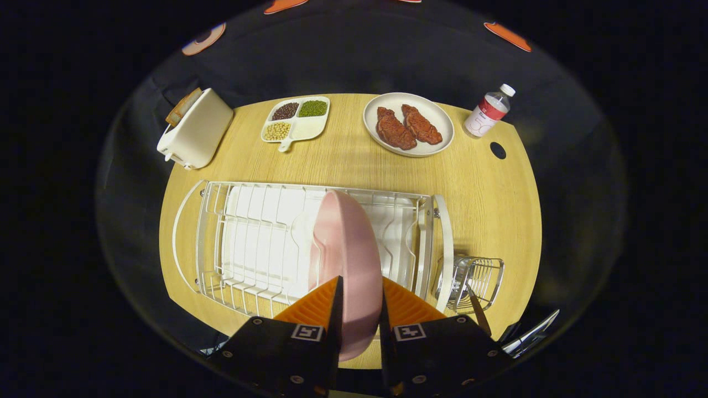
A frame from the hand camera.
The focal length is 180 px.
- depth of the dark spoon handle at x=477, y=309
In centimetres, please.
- 16.2 cm
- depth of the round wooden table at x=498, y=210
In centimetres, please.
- 29.3 cm
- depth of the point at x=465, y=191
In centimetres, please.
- 30.3 cm
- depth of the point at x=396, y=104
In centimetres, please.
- 34.5 cm
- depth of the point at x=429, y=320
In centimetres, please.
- 7.2 cm
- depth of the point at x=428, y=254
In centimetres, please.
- 21.2 cm
